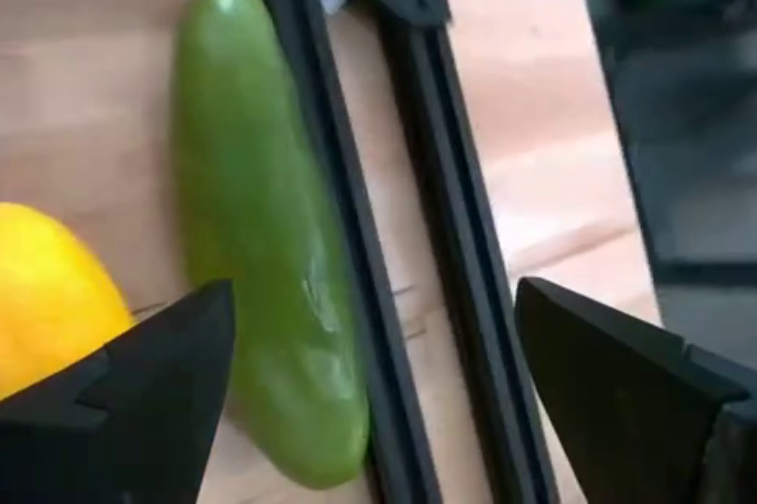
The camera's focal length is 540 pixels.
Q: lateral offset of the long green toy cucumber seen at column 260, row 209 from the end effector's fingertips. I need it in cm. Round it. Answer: 3 centimetres left, roughly.
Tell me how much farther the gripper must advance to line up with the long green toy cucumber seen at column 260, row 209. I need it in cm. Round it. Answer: Still 6 centimetres.
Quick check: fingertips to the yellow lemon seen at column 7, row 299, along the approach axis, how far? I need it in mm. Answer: Estimated 15 millimetres.
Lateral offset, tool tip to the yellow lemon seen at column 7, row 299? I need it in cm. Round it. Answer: Close to 9 centimetres left.
